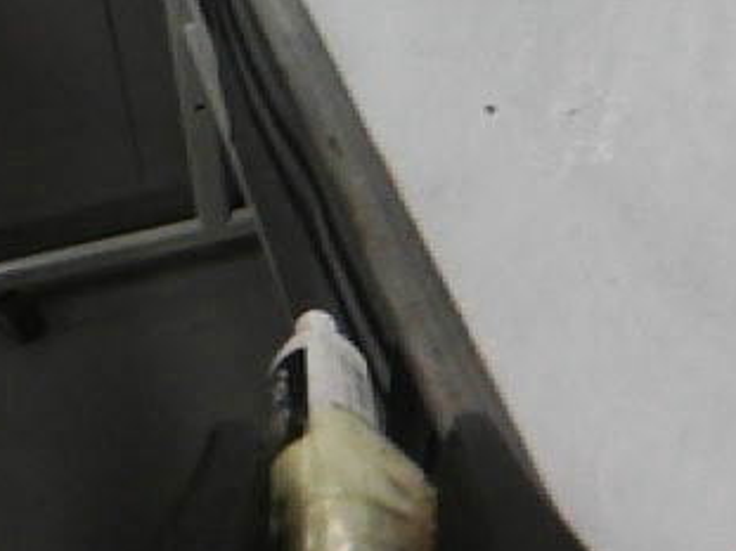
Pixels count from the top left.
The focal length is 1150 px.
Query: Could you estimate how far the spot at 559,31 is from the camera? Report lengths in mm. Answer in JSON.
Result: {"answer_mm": 334}
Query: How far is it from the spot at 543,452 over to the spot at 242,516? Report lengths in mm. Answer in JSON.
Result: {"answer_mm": 208}
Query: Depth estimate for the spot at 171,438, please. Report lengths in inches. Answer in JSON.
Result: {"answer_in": 57.3}
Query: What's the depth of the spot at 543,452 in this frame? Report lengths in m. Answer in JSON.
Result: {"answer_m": 0.293}
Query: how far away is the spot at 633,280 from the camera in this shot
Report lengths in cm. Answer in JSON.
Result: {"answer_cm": 29.4}
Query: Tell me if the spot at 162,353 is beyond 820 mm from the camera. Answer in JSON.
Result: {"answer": true}
